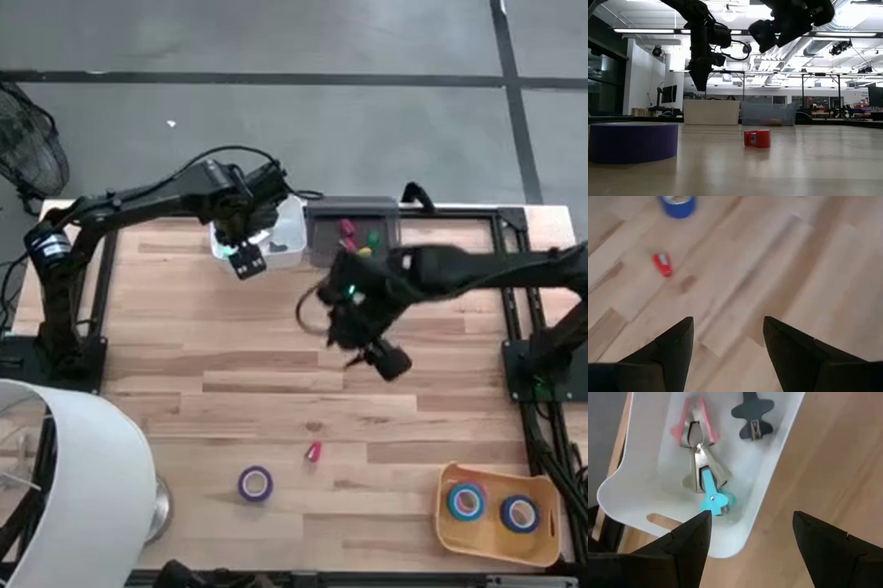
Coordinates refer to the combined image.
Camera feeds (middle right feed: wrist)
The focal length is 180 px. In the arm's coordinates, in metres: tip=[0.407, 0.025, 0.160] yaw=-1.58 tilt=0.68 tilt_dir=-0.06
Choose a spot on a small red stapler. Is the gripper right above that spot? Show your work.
Small red stapler: at (662, 263)
Where the gripper would land: (715, 339)
Error right in the image: about -0.084 m
Error up in the image: about 0.111 m
Image right, in the arm's axes = (cos(yaw), sin(yaw)) = (cos(-1.58), sin(-1.58)) = (-0.009, -1.000)
Image up, in the arm's axes = (-sin(yaw), cos(yaw)) = (1.000, -0.009)
Move = error right * image right + error up * image up = -0.084 * (-0.009, -1.000) + 0.111 * (1.000, -0.009) = (0.112, 0.083) m
Goal = tip + move = (0.407, 0.025) + (0.112, 0.083) = (0.519, 0.108) m
Distance to move = sqrt(0.112^2 + 0.083^2) = 0.139 m
Lined up (within 0.02 m)? 0.139 >= 0.02, so no
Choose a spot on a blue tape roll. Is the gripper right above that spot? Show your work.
Blue tape roll: at (677, 203)
Where the gripper would land: (715, 339)
Error right in the image: about -0.068 m
Error up in the image: about 0.226 m
Image right, in the arm's axes = (cos(yaw), sin(yaw)) = (cos(-1.58), sin(-1.58)) = (-0.009, -1.000)
Image up, in the arm's axes = (-sin(yaw), cos(yaw)) = (1.000, -0.009)
Move = error right * image right + error up * image up = -0.068 * (-0.009, -1.000) + 0.226 * (1.000, -0.009) = (0.227, 0.066) m
Goal = tip + move = (0.407, 0.025) + (0.227, 0.066) = (0.634, 0.091) m
Distance to move = sqrt(0.227^2 + 0.066^2) = 0.236 m
Lined up (within 0.02 m)? 0.236 >= 0.02, so no
